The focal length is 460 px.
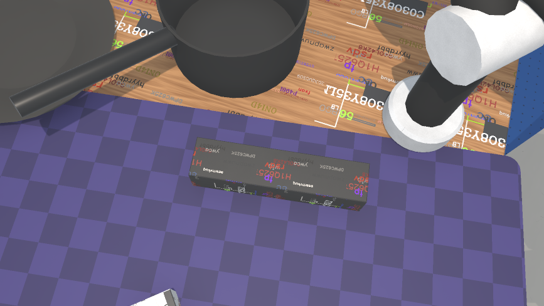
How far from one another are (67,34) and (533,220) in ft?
2.807

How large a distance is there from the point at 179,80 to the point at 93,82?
0.136 metres

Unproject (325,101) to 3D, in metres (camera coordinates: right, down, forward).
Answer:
(0.066, -0.063, 0.571)

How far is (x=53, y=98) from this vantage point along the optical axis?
1.429ft

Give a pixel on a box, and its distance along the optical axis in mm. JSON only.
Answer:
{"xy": [280, 174], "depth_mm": 492}

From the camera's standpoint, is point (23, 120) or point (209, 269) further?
point (23, 120)

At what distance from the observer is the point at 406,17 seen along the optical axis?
62.1cm

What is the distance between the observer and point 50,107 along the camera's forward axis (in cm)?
53.6

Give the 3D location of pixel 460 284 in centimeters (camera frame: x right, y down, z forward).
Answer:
(20.3, 14.1, 49.6)

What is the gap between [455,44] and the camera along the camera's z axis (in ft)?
1.262

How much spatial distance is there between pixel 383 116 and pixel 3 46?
18.79 inches

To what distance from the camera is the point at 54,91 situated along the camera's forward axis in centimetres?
43.4

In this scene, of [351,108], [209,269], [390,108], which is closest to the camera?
[209,269]

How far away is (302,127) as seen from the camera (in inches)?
21.89

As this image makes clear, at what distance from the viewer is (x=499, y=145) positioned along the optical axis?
0.558 metres

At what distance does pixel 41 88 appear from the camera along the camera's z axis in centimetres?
42.9

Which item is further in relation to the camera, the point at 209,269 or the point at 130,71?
the point at 130,71

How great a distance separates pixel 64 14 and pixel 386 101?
0.423 meters
